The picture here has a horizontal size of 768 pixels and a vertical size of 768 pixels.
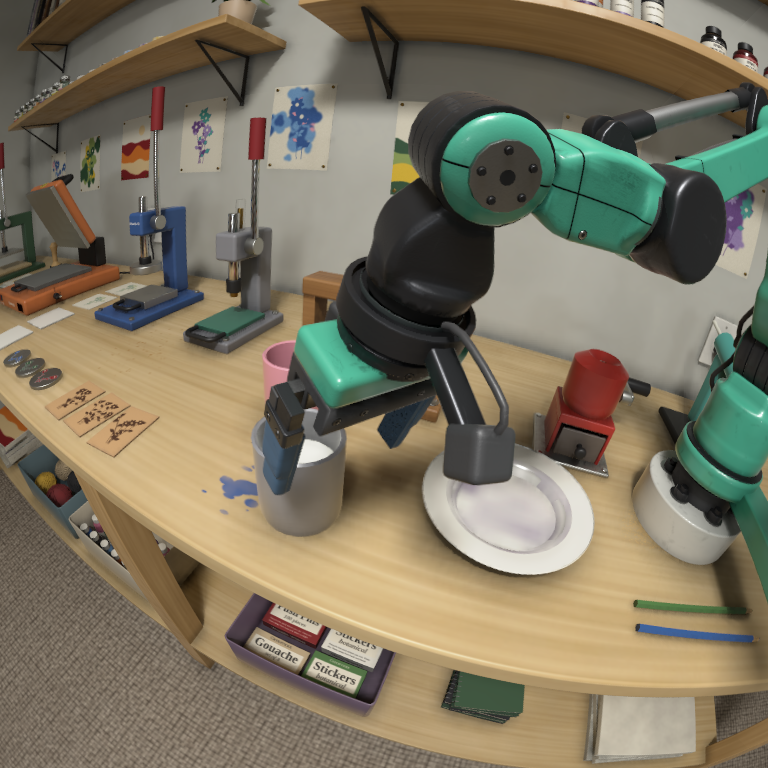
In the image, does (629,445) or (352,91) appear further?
(352,91)

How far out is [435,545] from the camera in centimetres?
29.7

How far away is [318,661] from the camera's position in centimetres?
66.7

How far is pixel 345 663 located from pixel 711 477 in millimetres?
768

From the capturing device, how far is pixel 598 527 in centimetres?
32.2

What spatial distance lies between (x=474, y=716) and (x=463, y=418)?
0.86 meters

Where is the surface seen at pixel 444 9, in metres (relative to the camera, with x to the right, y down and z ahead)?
(0.089, -0.549, 0.364)

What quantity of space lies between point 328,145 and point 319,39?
0.825ft

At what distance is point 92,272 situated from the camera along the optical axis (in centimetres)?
76.1

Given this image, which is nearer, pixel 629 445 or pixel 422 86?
pixel 629 445

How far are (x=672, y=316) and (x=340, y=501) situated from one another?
687 millimetres

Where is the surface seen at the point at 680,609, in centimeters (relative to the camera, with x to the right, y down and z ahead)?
(26.3, 20.0, 22.4)

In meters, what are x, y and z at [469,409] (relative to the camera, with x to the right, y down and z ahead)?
(0.030, 0.009, 0.130)

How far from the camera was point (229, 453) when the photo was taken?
0.36 metres

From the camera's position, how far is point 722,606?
22.2 cm

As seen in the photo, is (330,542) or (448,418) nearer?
(448,418)

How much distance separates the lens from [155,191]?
1.799 ft

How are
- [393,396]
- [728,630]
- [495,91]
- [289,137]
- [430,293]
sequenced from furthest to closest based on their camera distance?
[289,137]
[495,91]
[728,630]
[393,396]
[430,293]

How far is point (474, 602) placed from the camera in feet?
0.82

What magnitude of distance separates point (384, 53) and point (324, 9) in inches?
6.97

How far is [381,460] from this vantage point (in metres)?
0.38

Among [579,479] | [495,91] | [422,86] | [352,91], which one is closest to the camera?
[579,479]

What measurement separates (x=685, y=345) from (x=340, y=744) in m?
1.20
